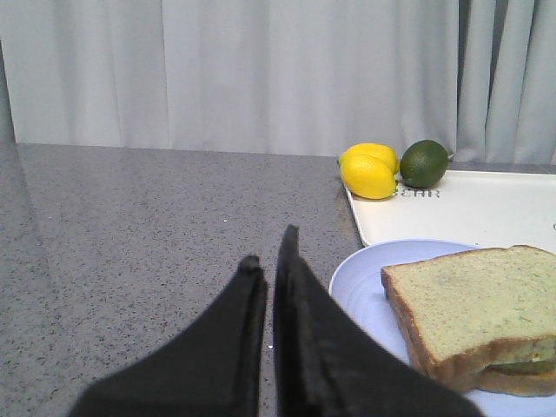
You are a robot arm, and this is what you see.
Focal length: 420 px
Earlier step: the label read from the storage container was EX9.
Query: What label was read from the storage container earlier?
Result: The label read from the storage container was EX9.
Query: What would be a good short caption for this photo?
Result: Sandwich on a countertop
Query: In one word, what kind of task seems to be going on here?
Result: Serving
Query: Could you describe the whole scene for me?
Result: A sandwich made with toasted-looking bread sits on a pale lavender plate on a speckled grey surface. Behind it, a yellow item and a dark green item rest at the far end of a white tray-like object, with a pale ridged wall or curtain at the back. Dark, blurry gripper fingers reach in from the bottom of the view.
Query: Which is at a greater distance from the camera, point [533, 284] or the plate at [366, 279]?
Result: The plate at [366, 279] is more distant.
